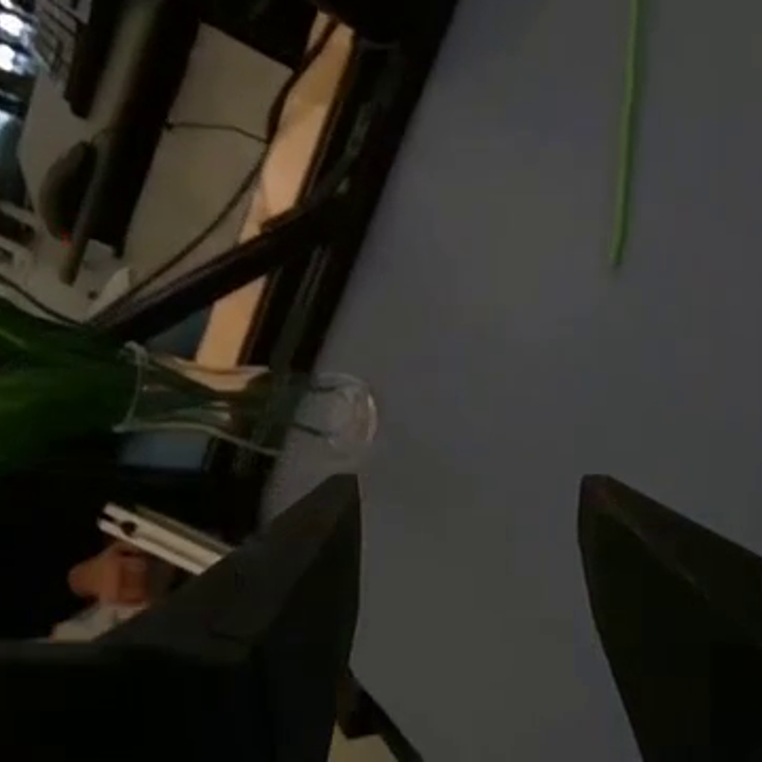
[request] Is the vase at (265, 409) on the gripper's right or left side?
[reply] Left.
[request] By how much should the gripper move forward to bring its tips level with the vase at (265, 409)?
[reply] 10.9 inches.
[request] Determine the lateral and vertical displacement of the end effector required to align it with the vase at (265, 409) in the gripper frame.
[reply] Left by 3.8 inches, down by 3.9 inches.
